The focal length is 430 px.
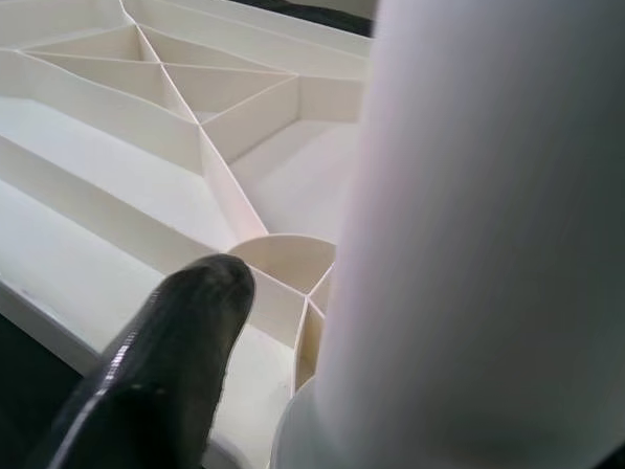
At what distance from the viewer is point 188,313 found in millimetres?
68

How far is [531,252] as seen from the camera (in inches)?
2.12

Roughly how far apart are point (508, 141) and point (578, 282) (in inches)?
0.78

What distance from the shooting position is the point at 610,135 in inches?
1.78

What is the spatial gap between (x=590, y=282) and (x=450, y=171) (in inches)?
0.87

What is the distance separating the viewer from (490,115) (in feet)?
0.17

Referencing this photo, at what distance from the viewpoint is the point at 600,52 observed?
0.04 meters

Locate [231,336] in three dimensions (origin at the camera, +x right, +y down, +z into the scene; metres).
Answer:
(-0.015, 0.019, 0.081)

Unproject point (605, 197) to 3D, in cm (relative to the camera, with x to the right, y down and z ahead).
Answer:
(3.3, -0.4, 4.7)

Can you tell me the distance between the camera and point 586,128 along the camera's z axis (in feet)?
0.15

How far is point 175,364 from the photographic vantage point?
0.203 ft

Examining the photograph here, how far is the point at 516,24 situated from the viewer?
4.7cm

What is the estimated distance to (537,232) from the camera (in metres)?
0.05

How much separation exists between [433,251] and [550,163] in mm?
19

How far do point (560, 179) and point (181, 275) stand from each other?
6.6 centimetres

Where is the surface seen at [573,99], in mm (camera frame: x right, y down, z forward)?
(29, -15, 46)
